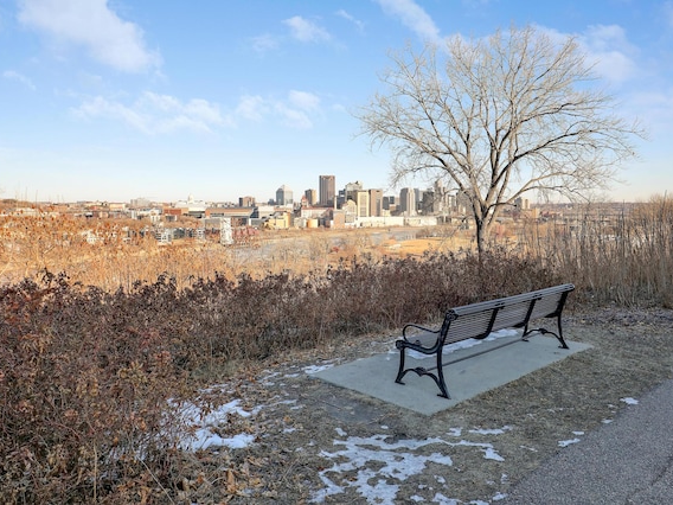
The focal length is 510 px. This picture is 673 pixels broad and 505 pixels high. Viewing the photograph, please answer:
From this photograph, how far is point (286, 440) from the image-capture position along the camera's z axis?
12.0 feet

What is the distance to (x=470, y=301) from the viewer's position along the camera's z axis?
8.78 metres

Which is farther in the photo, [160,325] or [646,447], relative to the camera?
[160,325]

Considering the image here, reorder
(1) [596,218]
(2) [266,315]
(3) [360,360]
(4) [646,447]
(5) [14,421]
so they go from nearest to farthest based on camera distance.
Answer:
(5) [14,421] → (4) [646,447] → (3) [360,360] → (2) [266,315] → (1) [596,218]

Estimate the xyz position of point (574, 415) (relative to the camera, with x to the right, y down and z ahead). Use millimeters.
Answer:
(1947, 1335, 4163)

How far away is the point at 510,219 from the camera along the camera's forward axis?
52.4 ft

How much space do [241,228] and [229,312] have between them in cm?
723

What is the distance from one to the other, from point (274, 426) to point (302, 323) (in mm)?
3102

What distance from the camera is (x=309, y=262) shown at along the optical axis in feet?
43.3

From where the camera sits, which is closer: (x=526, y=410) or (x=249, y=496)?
(x=249, y=496)

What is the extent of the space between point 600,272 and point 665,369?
16.1 ft

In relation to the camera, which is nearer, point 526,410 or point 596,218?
point 526,410

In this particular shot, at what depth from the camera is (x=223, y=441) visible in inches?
141

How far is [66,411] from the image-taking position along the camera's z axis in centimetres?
259

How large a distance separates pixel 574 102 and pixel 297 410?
14661mm

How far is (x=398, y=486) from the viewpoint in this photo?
3.05 m

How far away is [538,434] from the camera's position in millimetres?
3793

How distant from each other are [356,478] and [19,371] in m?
2.03

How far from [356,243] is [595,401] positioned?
533 inches

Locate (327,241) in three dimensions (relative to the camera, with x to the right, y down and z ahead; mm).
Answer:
(-279, -358, 16416)

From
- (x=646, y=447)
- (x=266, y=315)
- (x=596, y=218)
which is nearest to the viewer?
(x=646, y=447)

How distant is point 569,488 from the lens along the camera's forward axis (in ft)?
9.88

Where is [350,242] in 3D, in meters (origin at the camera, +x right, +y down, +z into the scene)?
(0.49, -0.35, 18.07)
